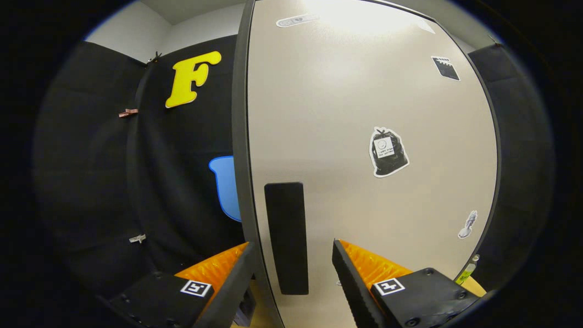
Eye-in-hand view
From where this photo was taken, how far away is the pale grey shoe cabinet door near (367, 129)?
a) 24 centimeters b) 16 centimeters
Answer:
b)
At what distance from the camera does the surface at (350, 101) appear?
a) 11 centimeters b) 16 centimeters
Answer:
b)
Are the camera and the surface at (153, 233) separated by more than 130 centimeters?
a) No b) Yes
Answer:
a)
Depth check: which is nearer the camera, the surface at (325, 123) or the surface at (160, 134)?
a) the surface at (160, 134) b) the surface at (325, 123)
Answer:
b)
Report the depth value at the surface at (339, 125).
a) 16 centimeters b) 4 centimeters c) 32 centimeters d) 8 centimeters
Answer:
a)
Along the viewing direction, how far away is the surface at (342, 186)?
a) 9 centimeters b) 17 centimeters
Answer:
b)
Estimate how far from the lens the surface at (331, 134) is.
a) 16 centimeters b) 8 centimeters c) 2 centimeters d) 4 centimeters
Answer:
a)
